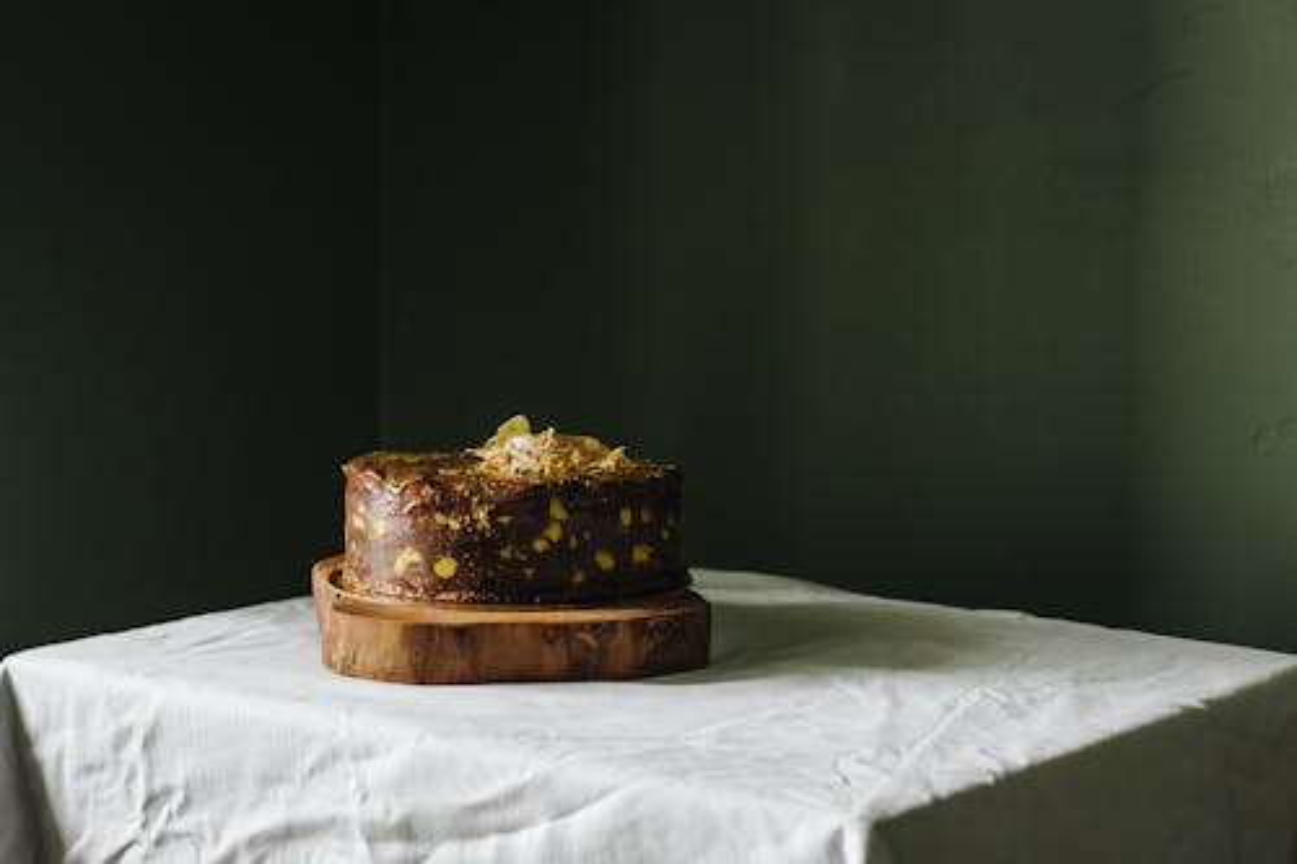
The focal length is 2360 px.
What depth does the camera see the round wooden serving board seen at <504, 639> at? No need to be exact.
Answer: 4 feet
